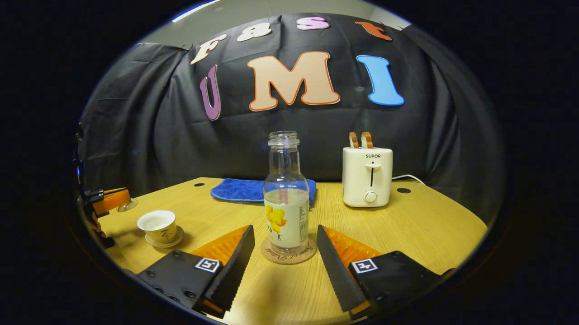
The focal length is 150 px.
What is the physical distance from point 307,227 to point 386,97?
58.9 centimetres

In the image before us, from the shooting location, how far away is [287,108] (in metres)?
0.533

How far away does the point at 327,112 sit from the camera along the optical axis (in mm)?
500

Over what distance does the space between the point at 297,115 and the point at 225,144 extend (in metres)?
0.366

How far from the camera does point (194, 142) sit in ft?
2.222

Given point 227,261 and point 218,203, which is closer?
point 227,261

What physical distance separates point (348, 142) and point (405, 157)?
260 mm

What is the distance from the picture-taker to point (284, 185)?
16.0 centimetres

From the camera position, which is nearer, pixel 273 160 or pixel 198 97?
pixel 273 160

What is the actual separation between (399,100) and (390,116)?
0.328ft

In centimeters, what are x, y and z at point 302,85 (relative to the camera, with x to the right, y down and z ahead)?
(4.9, -37.1, 49.4)

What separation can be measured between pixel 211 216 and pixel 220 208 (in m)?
0.053

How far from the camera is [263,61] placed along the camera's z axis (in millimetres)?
503

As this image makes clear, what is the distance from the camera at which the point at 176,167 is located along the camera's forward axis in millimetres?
771

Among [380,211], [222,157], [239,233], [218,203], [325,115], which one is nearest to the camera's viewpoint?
[239,233]

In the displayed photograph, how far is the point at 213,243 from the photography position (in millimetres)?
96

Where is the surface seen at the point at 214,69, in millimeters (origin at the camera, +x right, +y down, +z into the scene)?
(-376, -552, 496)

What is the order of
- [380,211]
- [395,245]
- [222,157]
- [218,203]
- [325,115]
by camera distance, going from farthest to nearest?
[222,157] > [325,115] > [218,203] > [380,211] > [395,245]

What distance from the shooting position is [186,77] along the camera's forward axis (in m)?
0.603

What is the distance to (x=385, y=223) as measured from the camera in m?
0.235

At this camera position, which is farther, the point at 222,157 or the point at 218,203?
the point at 222,157

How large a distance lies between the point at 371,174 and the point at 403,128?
34.8cm

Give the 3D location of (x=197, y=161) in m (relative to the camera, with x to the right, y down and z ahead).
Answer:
(-0.524, -0.036, 0.704)
